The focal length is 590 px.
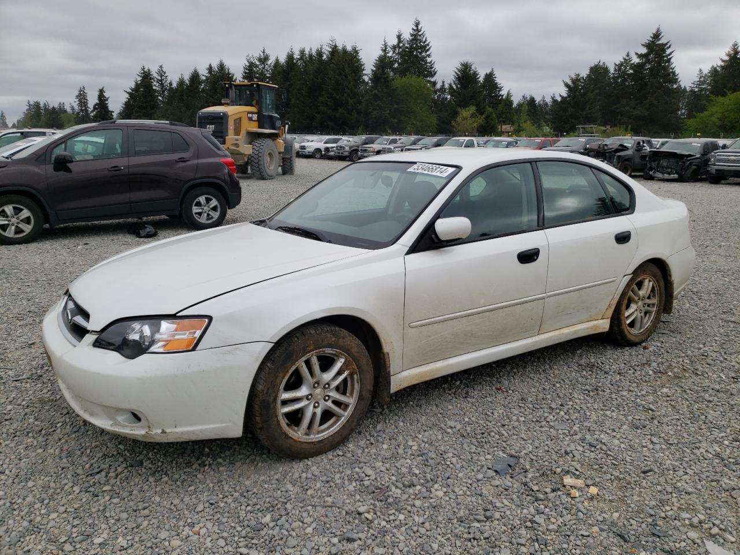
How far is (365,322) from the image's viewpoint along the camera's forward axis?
3182 mm

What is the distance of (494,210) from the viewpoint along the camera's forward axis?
3.79 m

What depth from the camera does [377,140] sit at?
38438 mm

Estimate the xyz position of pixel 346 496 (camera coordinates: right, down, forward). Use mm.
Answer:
(-111, 1039, 2809)

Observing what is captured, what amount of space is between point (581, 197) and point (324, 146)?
35.7 m

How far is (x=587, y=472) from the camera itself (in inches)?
118

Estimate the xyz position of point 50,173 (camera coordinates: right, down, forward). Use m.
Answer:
(-4.64, -1.51, 8.59)

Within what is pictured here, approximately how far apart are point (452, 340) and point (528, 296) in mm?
640

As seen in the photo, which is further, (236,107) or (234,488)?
(236,107)

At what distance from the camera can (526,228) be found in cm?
388

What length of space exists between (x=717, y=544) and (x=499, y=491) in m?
0.92

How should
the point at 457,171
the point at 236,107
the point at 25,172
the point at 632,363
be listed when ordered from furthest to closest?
the point at 236,107 → the point at 25,172 → the point at 632,363 → the point at 457,171

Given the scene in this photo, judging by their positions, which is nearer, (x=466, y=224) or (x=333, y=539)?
(x=333, y=539)

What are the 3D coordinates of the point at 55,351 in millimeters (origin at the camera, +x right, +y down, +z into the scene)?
(-1586, 371, 2980)

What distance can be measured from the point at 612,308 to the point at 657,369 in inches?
21.0

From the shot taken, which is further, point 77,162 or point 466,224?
point 77,162

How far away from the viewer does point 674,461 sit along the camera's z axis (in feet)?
10.2

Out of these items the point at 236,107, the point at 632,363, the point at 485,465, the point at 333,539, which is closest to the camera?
the point at 333,539

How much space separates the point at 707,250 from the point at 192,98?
73.1 metres

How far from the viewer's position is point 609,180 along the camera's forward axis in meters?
4.52

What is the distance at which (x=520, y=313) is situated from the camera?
379cm

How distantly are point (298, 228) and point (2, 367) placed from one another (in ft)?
7.70

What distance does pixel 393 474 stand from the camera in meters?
2.98
